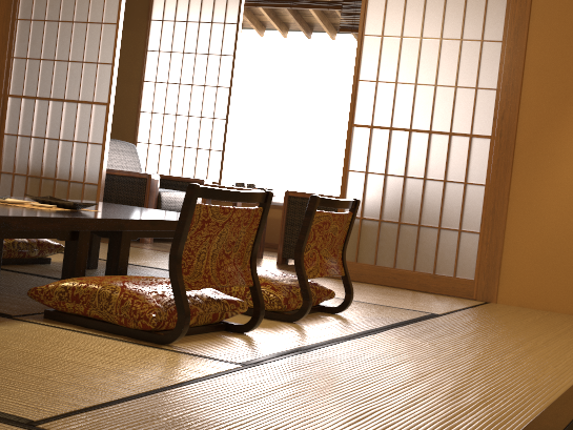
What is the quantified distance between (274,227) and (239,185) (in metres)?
0.89

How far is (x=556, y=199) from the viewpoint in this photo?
540cm

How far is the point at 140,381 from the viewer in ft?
8.51

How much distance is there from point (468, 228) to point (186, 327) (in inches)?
229

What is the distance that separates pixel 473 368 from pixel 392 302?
1.77m

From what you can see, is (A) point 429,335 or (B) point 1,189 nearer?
(A) point 429,335

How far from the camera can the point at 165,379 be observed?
104 inches

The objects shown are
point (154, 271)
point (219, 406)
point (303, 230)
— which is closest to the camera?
point (219, 406)

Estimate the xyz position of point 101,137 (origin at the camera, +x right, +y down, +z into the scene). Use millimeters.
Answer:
(-2016, -855, 10405)

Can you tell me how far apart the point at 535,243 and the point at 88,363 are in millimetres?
3400

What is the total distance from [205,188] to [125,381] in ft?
2.64

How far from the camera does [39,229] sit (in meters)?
3.50

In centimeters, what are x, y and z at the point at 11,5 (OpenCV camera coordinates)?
(-210, -160, 731)

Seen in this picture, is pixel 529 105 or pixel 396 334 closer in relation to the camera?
pixel 396 334

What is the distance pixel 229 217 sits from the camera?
10.8 feet

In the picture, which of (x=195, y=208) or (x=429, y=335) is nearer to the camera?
(x=195, y=208)

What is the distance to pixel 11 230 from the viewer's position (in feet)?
11.7

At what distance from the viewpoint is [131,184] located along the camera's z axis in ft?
23.6

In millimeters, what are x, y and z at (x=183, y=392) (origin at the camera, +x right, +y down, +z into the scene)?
(-270, 470, 2508)

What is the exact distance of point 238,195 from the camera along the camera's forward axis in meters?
3.28

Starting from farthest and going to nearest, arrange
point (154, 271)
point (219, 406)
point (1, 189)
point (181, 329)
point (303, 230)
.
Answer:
point (1, 189) > point (154, 271) > point (303, 230) > point (181, 329) > point (219, 406)

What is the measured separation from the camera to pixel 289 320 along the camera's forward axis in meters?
3.92

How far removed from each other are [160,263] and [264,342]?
2506 mm
